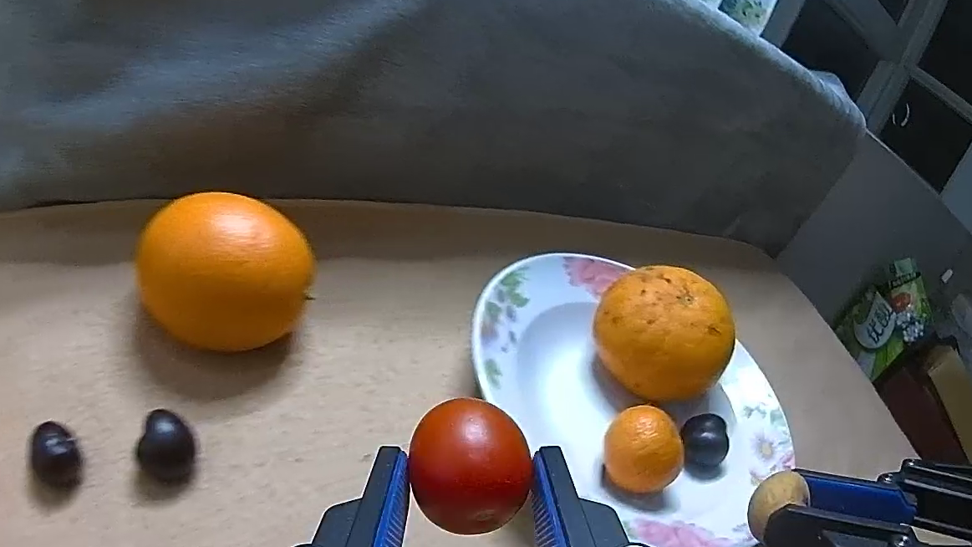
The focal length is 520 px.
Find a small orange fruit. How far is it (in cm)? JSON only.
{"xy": [222, 266], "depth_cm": 17.1}
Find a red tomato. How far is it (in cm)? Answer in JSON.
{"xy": [469, 466], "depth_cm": 11.0}
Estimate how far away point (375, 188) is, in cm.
26.6
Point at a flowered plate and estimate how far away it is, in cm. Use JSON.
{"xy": [533, 356], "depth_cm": 24.4}
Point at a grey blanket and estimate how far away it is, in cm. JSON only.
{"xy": [320, 24], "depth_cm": 19.2}
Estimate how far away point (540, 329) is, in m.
0.256
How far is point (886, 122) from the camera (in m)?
1.374
